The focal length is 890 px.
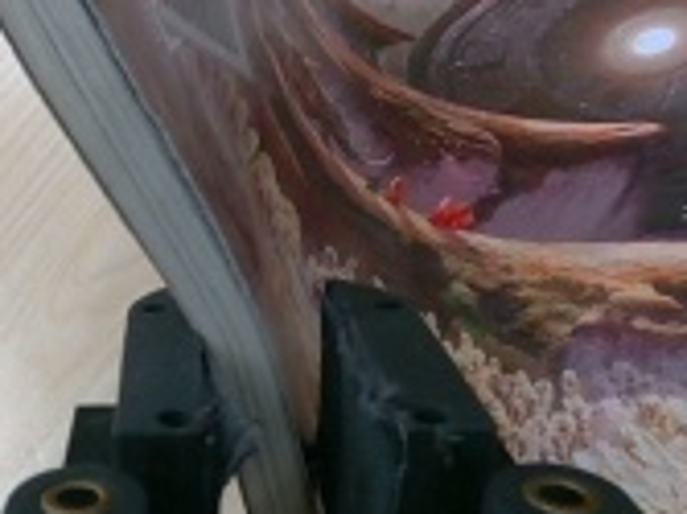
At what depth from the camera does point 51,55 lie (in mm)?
74

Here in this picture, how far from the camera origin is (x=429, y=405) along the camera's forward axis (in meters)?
0.080

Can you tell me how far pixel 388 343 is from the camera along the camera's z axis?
3.64 inches

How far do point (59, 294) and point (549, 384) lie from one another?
130 millimetres

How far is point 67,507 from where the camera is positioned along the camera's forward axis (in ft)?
0.217

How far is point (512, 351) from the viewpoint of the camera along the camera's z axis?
0.176 meters

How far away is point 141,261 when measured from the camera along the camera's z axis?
0.229 metres

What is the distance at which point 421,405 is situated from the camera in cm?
8.0

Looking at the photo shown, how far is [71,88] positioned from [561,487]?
0.173 feet

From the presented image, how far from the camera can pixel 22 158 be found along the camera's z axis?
28.1 centimetres

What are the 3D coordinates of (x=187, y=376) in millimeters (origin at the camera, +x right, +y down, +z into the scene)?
(-15, 11, 83)

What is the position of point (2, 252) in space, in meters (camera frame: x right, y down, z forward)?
(-0.101, -0.001, 0.252)

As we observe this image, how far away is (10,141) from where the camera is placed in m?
0.291

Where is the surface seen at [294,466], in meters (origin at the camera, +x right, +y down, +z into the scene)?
(-0.005, 0.021, 0.091)
